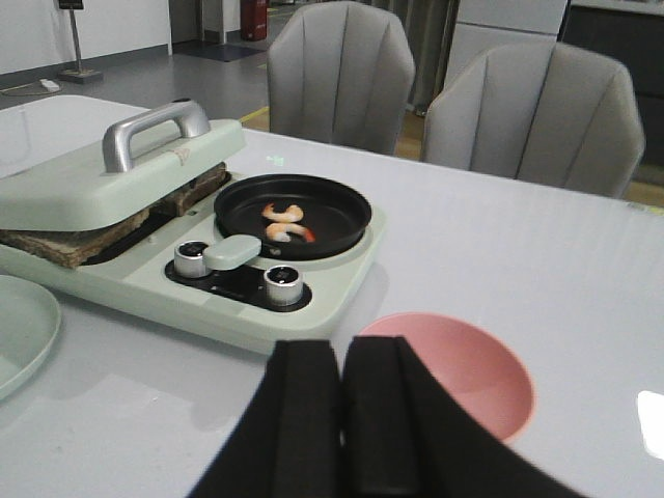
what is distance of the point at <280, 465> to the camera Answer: The point at <280, 465> sits about 2.8 inches away.
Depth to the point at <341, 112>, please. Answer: Estimated at 71.8 inches.
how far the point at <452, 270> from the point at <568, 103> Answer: Around 32.3 inches.
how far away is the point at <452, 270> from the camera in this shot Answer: It's about 23.4 inches away.
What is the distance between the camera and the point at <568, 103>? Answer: That's 47.5 inches.
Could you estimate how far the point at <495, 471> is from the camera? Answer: That's 2.6 inches.
